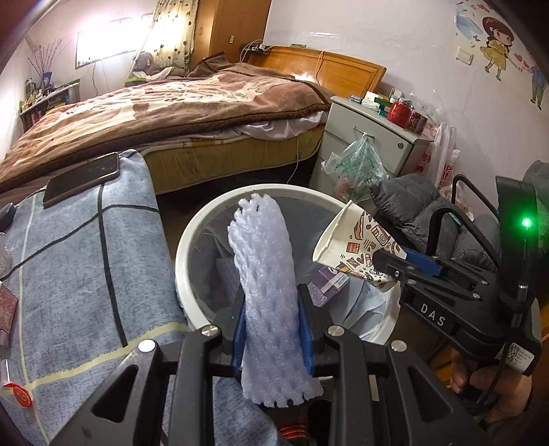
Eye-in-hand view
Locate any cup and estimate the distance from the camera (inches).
350,244, 8 inches
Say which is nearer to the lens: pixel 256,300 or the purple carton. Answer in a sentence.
Pixel 256,300 is closer to the camera.
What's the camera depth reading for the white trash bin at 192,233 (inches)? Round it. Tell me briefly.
Roughly 8 inches from the viewpoint.
